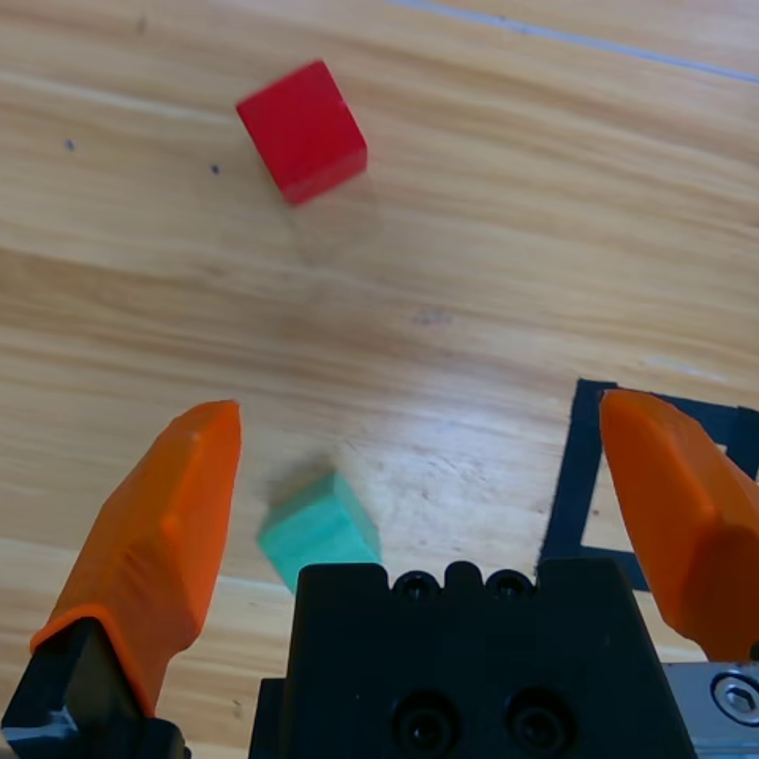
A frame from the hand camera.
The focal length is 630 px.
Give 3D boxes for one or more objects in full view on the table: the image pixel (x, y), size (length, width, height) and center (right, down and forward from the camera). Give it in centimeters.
- red cube: [309, 139], [4.3, 4.0, 4.2], [-3.1, -10.1, 26.8] cm

